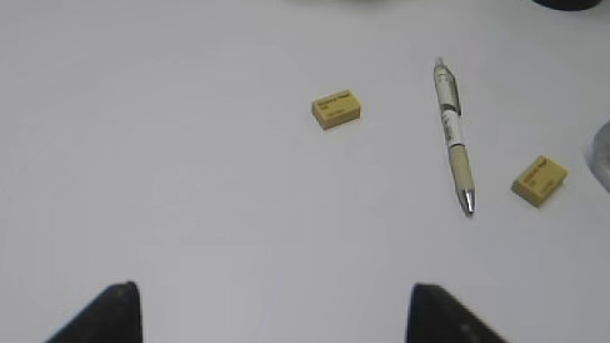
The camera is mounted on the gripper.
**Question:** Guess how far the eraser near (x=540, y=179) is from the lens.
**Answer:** Approximately 0.412m.

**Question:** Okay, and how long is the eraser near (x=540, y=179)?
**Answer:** Approximately 0.033m.

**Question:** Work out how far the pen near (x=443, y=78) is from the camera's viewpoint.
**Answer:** Approximately 0.476m.

